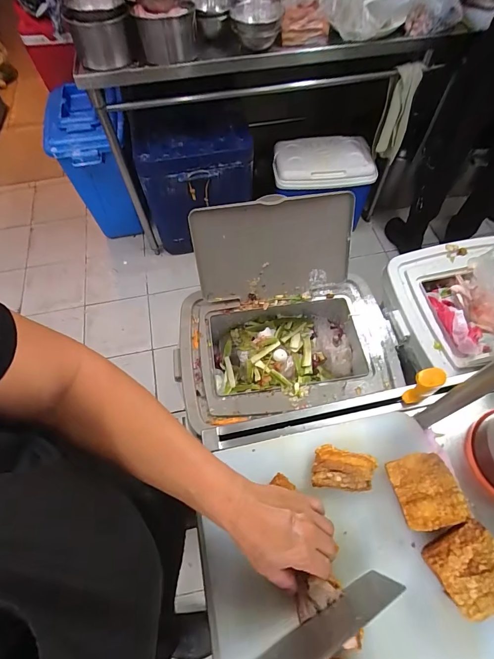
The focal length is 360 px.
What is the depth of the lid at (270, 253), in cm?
81.4
